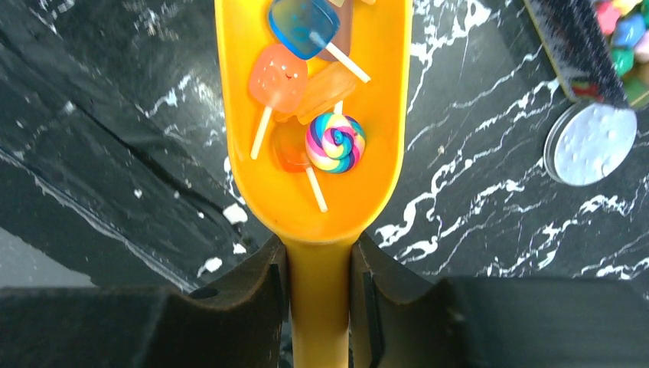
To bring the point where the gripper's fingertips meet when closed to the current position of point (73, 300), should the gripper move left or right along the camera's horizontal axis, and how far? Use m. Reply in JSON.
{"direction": "left", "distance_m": 0.023}

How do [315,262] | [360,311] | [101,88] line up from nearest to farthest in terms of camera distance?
[360,311] → [315,262] → [101,88]

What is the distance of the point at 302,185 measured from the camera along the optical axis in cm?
13.1

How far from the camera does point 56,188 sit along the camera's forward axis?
10.06 inches

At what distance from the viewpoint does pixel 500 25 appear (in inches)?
10.16

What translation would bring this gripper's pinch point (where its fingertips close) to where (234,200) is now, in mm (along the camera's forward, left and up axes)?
(141, 77, 8)

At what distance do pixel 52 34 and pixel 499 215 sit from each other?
0.398 metres

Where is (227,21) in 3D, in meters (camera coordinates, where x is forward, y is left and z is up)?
(0.101, 0.030, 0.051)

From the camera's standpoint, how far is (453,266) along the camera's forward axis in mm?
352

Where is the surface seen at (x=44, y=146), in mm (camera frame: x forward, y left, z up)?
(245, 210, 30)

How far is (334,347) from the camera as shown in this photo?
0.119 metres

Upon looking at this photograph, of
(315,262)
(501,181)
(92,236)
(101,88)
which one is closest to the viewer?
(315,262)

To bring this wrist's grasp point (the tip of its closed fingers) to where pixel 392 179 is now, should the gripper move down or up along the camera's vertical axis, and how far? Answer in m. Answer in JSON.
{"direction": "up", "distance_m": 0.022}

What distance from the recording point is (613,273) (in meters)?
0.395

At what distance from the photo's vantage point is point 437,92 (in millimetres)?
272

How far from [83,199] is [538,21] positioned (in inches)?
15.23

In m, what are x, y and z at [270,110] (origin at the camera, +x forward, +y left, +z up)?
(0.122, 0.020, 0.029)

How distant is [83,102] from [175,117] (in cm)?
6.5

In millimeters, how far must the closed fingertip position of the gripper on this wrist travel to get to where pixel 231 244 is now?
179

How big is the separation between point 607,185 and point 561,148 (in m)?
0.092

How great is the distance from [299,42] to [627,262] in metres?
0.484

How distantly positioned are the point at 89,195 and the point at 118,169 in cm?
3.3

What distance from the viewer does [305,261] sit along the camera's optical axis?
0.112 meters

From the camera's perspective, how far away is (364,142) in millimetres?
130

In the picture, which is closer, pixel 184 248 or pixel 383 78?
pixel 383 78

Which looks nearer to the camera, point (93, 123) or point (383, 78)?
point (383, 78)

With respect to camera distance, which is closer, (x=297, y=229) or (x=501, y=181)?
(x=297, y=229)
